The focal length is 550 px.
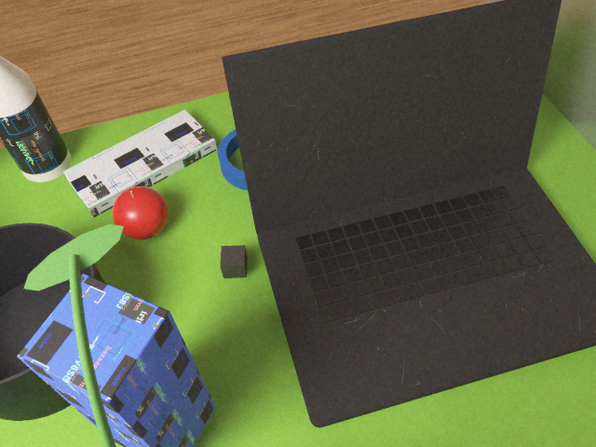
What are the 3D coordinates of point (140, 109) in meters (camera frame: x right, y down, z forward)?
(-0.601, -0.434, 2.087)

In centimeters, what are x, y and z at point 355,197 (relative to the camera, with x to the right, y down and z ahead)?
(6.7, -3.0, 64.1)

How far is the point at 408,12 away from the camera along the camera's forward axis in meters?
2.400

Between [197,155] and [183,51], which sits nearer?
[197,155]

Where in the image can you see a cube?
[234,262]

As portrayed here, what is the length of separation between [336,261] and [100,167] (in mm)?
326

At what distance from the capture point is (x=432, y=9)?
240.6 cm

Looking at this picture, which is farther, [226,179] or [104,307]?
[226,179]

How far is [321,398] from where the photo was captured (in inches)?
20.45

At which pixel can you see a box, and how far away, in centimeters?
(140,161), 69.8 centimeters

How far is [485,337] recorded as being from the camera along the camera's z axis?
1.804 ft

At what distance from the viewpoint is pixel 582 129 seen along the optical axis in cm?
72.3

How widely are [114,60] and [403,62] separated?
78.48 inches

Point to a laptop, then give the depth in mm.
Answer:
(410,205), 652 mm

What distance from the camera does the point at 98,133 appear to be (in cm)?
76.0

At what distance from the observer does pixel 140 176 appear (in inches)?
26.88

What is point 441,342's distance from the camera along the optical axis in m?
0.548

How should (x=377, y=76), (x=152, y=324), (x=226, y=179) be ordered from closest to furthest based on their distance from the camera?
(x=152, y=324), (x=377, y=76), (x=226, y=179)

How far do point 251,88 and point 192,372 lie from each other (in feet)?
0.870

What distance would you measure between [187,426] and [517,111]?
483mm
